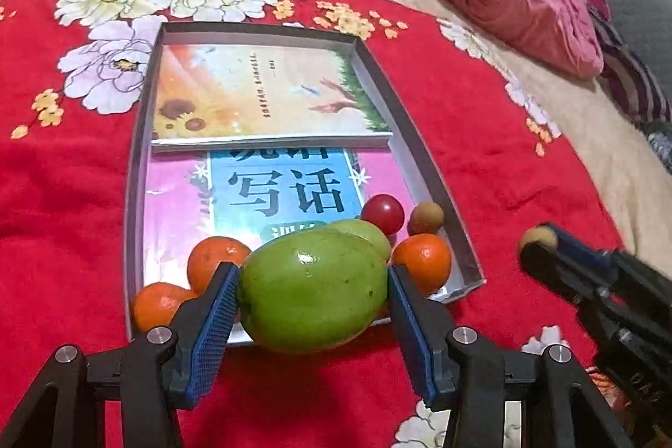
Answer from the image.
Suppose the red tomato at <381, 210> and the green fruit at <312, 288> were aligned directly in front of the lens, one behind the other. Which would hide the other, the green fruit at <312, 288> or the red tomato at <381, 210>? Answer: the green fruit
With a depth crop keeping only points closer than some threshold, which of the green fruit at <312, 288> or the red tomato at <381, 210> could be kept while the other is removed? Answer: the green fruit
